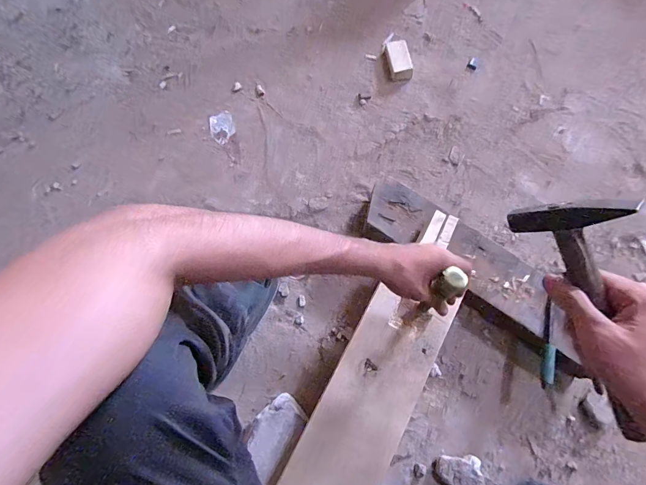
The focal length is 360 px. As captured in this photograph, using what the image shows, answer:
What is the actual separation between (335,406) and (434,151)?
1.969 ft

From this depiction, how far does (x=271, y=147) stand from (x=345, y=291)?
0.369m

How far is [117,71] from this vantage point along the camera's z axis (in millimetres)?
901

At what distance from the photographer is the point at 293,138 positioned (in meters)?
0.824

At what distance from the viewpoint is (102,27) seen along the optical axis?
910 mm

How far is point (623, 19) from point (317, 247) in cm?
117.9

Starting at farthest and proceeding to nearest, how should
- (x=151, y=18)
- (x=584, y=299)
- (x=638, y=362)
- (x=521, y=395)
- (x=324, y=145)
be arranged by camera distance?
1. (x=151, y=18)
2. (x=324, y=145)
3. (x=521, y=395)
4. (x=584, y=299)
5. (x=638, y=362)

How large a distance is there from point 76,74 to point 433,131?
88.1 centimetres

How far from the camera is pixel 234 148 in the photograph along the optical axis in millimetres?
837

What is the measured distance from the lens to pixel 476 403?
0.680 m

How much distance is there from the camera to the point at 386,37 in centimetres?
92.2

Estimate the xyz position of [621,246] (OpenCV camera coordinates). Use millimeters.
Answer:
(651, 9, 771)

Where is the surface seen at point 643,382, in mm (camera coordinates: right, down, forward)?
(231, 101, 253)

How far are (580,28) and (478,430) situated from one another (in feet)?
3.426

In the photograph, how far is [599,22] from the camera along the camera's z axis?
3.148 ft

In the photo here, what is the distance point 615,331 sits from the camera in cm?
26.5

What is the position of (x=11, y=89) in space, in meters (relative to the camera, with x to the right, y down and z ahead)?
(-0.724, -0.356, 0.850)

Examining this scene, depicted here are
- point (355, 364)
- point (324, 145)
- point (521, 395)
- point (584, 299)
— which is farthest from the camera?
point (324, 145)

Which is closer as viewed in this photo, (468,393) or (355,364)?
(355,364)

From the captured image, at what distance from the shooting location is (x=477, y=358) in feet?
2.299

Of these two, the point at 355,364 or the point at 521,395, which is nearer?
the point at 355,364

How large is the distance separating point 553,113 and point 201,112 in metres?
0.846

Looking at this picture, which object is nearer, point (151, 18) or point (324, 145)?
point (324, 145)
